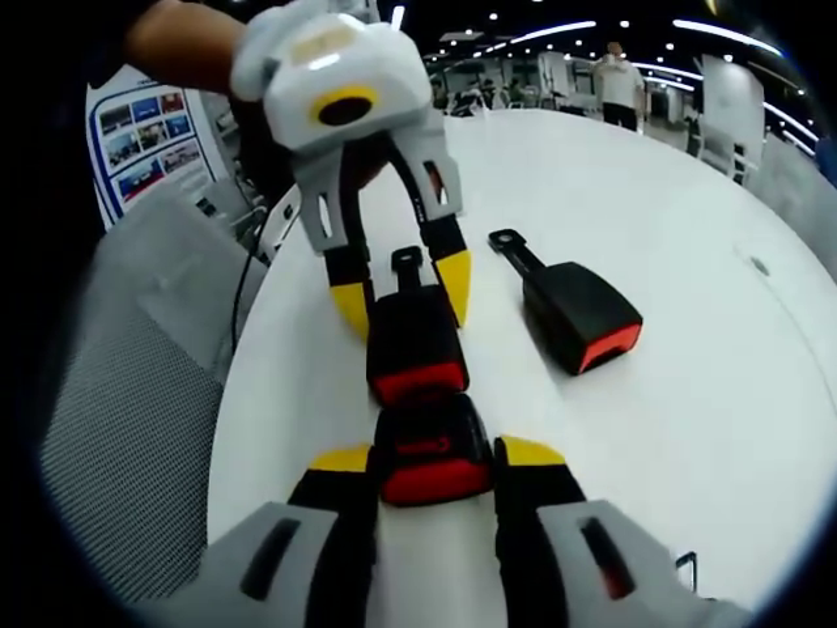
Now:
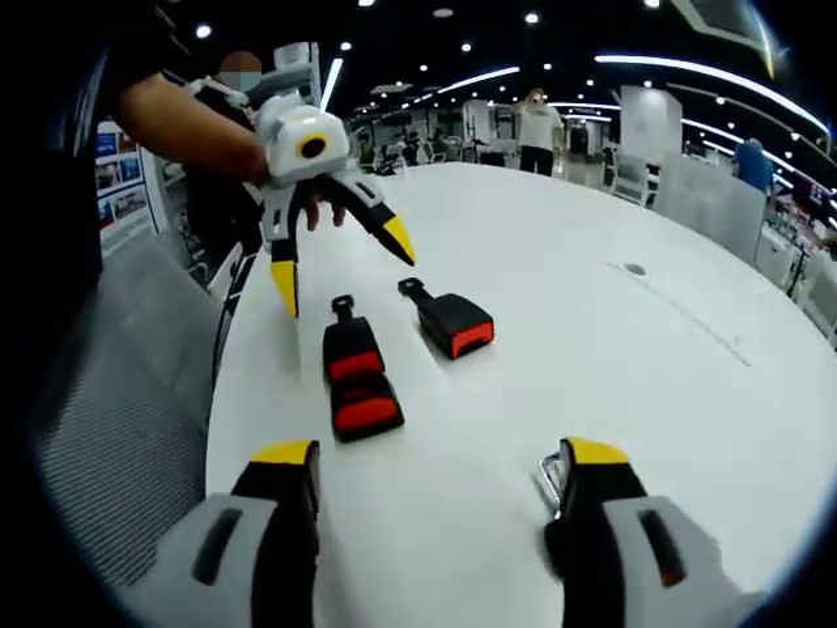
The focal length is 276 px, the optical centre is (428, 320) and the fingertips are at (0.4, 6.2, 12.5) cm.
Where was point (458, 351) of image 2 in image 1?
[587, 364]
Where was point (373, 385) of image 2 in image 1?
[447, 426]
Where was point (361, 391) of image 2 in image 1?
[427, 443]
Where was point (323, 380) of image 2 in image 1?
[368, 391]
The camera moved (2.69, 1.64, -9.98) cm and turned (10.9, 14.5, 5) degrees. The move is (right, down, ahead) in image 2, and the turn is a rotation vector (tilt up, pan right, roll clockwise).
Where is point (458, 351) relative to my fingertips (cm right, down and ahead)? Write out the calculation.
In image 1: (587, 364)
Lens distortion: too large to triangulate
Estimated depth: about 23.8 cm
Right of the camera = (x - centre x) * depth / focal length = (458 - 428) * 23.8 / 276 = 2.6 cm
Down from the camera = (y - centre y) * depth / focal length = (351 - 320) * 23.8 / 276 = 2.7 cm
From the fingertips = (right, down, depth) - fingertips = (2.6, 2.7, 23.8) - (0.4, 6.2, 12.5) = (2.2, -3.5, 11.3) cm
Would the fingertips close on that exact spot? no
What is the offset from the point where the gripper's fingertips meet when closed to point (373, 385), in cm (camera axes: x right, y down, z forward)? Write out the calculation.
In image 1: (447, 426)
Lens distortion: small
Without the rotation = (447, 426) rotated by (-10.9, -14.5, -5) degrees = (388, 494)
Shift in y = 494 - 385 = 109 px
Pixels from centre = 494 - 320 = 174 px
Depth = (focal length * move down - pixels from centre * move ahead) / shift = (276 * 1.64 - 174 * (-9.98)) / 109 = (452.64 - (-1736.52)) / 109 = 2189.16 / 109 = 20.1 cm
Right of the camera: about -4.1 cm
Down from the camera: about 4.9 cm
From the fingertips = (right, down, depth) - fingertips = (-4.1, 4.9, 20.1) - (0.4, 6.2, 12.5) = (-4.5, -1.3, 7.6) cm
Would the fingertips close on that exact spot? no
